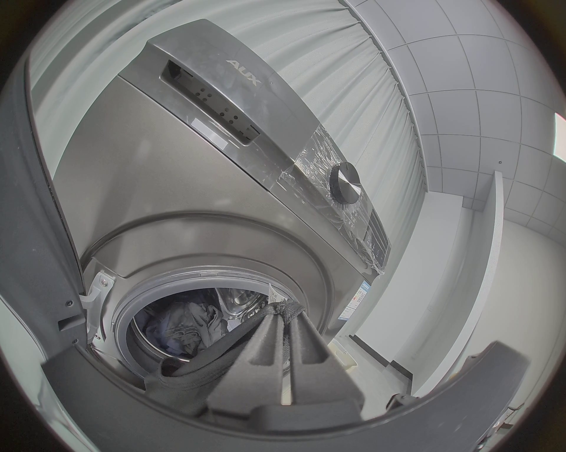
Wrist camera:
The depth of the surface at (179, 335) is 26.8 centimetres.
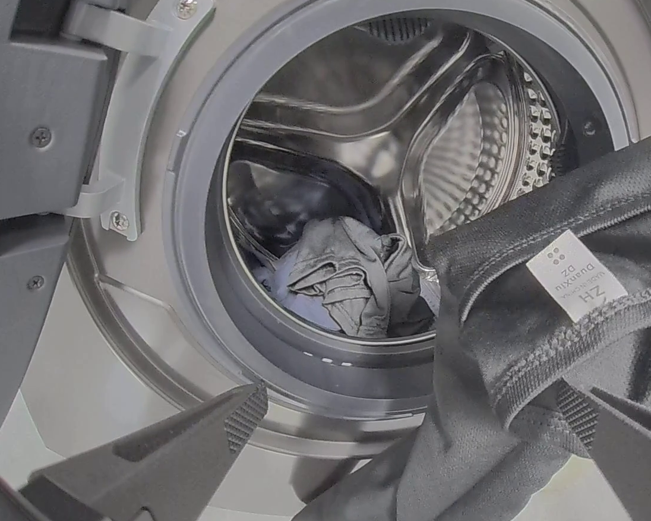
The depth of the drum at (484, 145) is 42.0 centimetres.
